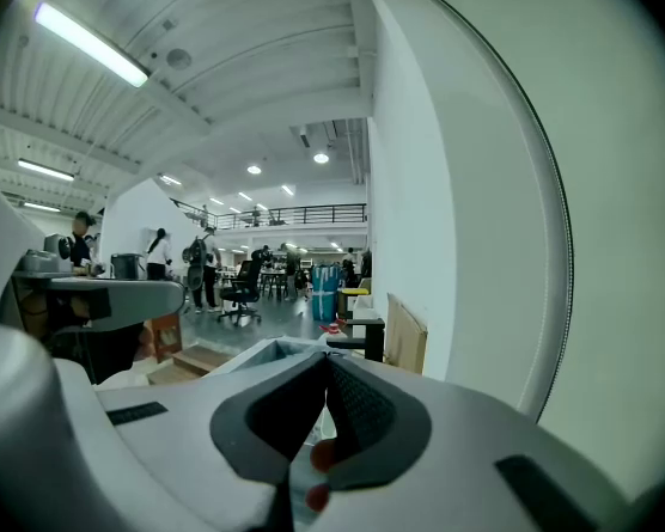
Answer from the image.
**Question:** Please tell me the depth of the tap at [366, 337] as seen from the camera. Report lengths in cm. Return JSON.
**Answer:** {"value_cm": 46.0}

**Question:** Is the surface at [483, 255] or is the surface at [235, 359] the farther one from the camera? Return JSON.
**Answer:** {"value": "surface at [235, 359]"}

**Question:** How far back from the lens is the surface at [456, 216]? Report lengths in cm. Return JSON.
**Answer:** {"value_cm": 20.7}

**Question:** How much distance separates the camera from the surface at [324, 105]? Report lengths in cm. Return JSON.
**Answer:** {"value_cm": 146.2}

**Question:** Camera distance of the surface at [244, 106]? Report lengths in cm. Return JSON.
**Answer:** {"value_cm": 148.8}

